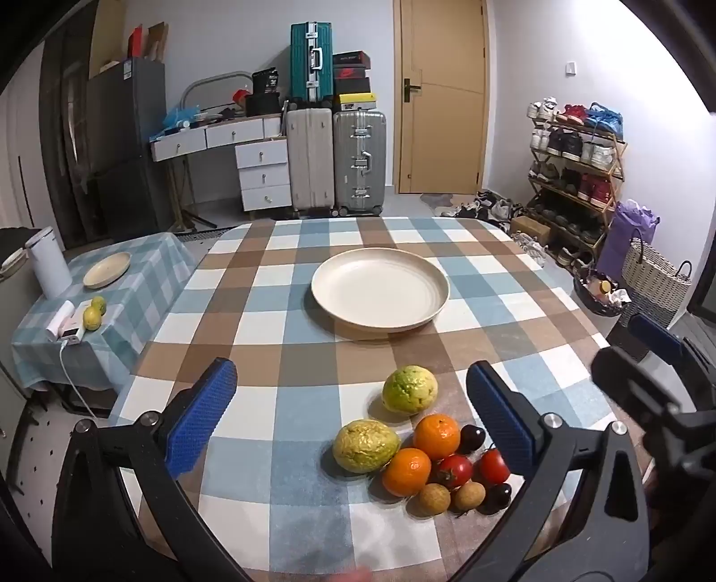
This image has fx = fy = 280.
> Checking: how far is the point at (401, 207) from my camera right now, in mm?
about 2147 mm
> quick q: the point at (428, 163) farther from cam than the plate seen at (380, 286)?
yes
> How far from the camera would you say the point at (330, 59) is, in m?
about 1.382 m
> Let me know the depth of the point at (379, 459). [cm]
about 17.9 cm
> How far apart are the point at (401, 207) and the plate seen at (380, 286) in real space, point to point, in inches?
about 73.4 in
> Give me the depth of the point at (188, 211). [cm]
about 200.2 cm
